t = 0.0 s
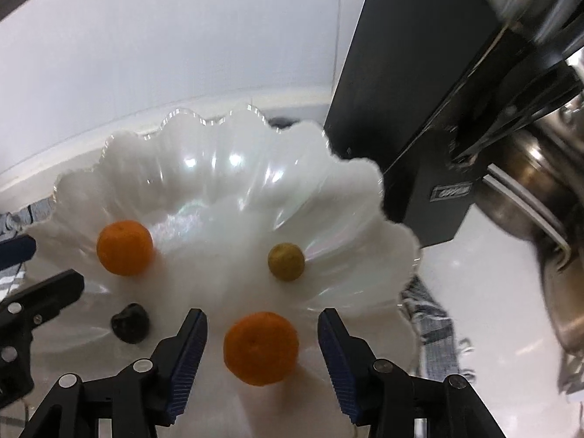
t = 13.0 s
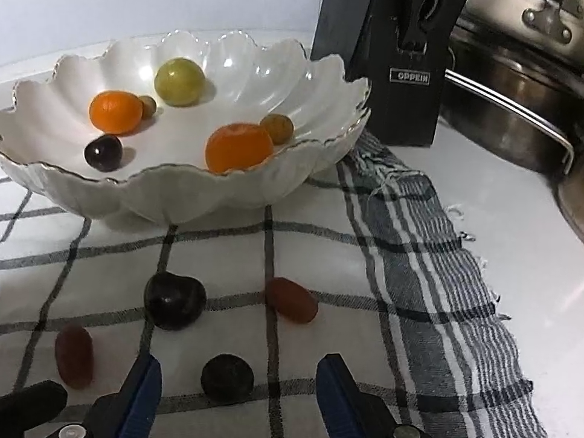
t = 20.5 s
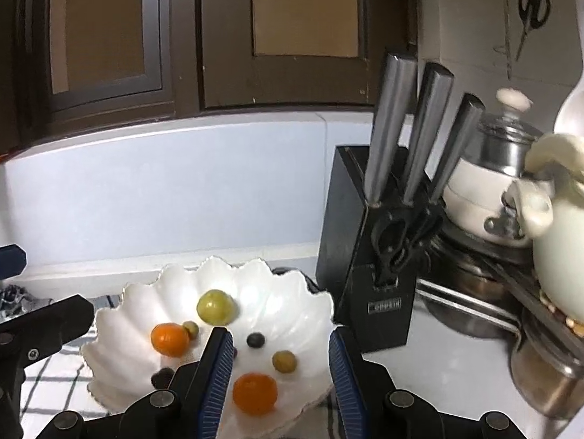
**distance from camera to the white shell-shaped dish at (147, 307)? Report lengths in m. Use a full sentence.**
The white shell-shaped dish at (147, 307) appears at a camera distance of 0.407 m.

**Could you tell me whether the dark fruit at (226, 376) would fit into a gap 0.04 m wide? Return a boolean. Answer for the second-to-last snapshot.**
True

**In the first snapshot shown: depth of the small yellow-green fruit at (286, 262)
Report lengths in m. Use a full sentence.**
The small yellow-green fruit at (286, 262) appears at a camera distance of 0.183 m.

